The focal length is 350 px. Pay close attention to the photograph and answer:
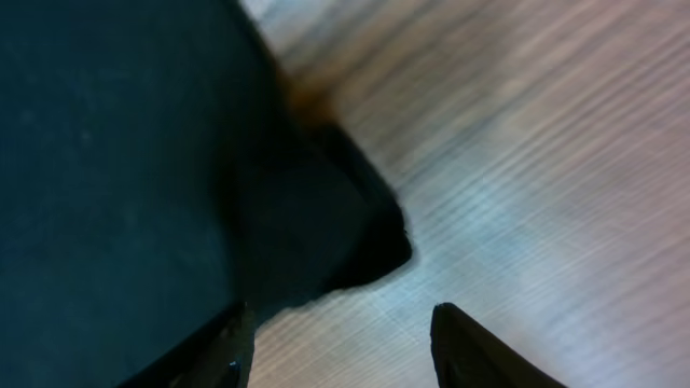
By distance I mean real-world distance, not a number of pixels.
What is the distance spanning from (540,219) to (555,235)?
0.01 m

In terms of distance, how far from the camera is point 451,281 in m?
0.15

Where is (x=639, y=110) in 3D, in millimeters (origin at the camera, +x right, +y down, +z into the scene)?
(103, -28, 120)

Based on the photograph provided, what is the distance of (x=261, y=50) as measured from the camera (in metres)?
0.11

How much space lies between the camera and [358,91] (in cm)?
11.6

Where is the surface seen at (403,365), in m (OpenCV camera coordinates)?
(0.030, 0.084, 0.169)

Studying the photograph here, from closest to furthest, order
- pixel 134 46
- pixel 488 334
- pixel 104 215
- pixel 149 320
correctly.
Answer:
1. pixel 488 334
2. pixel 134 46
3. pixel 104 215
4. pixel 149 320

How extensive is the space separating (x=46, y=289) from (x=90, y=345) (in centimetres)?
3.2

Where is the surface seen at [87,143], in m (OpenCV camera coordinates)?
(-0.086, -0.017, 0.118)

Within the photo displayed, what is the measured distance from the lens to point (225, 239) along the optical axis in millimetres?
133

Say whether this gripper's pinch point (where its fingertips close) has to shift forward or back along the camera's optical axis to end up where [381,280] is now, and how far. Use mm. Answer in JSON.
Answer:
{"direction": "forward", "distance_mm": 53}

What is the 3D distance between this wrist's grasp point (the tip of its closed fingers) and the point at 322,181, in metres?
0.05

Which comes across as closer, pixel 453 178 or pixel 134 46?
pixel 134 46

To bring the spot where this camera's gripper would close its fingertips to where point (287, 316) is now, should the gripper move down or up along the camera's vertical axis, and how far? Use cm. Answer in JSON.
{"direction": "down", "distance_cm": 2.0}

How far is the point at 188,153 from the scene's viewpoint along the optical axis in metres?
0.12

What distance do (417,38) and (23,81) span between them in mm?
126

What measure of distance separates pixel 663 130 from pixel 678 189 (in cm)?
2.7

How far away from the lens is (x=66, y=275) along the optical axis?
0.456 feet

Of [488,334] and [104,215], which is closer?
[488,334]

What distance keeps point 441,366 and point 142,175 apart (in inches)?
4.43

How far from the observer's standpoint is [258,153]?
118mm

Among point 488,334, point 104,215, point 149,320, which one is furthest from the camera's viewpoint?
point 149,320

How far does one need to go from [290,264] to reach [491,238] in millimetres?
81

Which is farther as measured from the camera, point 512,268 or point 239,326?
point 512,268

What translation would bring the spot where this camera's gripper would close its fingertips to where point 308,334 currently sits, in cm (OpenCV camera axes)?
(-1.5, 3.0, 6.5)

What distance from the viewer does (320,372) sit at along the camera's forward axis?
0.17 meters

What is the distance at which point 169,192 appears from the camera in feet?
0.41
